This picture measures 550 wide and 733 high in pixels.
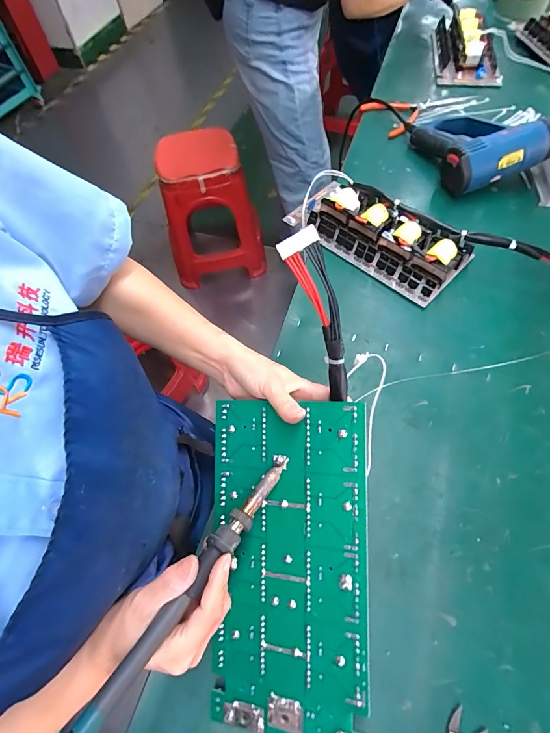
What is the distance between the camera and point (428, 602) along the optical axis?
1.212 ft

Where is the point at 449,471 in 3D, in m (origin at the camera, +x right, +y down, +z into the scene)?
(0.205, 0.123, 0.430)

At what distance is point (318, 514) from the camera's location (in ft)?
1.029

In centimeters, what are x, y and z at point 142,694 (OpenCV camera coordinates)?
(-12.6, 31.2, 34.9)

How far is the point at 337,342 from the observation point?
32.4 centimetres

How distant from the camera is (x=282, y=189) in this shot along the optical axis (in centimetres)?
116.9

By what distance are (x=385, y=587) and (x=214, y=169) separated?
1.205m

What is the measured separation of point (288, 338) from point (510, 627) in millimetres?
408

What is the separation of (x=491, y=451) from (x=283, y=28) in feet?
3.264

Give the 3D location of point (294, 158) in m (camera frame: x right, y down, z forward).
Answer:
(0.055, -0.598, 1.054)

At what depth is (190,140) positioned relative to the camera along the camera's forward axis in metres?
1.214

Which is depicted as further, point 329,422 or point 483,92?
point 483,92

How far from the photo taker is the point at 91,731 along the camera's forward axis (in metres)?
0.208

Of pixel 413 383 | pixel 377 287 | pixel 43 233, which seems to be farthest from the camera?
pixel 377 287

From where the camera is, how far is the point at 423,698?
33.1 centimetres

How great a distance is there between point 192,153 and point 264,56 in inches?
15.80

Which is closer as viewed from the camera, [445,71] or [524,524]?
[524,524]

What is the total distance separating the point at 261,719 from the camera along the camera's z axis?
31.7 centimetres

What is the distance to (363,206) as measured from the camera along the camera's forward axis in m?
0.602

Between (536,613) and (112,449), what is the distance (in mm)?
425

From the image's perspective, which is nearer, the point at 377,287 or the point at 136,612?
the point at 136,612

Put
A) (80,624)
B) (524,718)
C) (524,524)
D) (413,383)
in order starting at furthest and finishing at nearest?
(413,383) → (524,524) → (524,718) → (80,624)

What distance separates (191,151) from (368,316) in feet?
3.279
